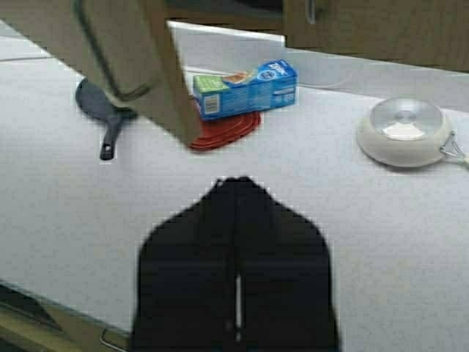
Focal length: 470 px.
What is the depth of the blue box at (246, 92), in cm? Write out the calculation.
Real size: about 7.2 cm
Endpoints: (243, 72), (250, 111)
Size in the image = sqrt((250 - 243)^2 + (111 - 72)^2) = 40 px
Depth = focal length * real size / size in the image = 470 * 7.2 / 40 = 84.6 cm
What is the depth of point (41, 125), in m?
0.90
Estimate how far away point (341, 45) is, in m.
0.45
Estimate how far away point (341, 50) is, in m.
0.45
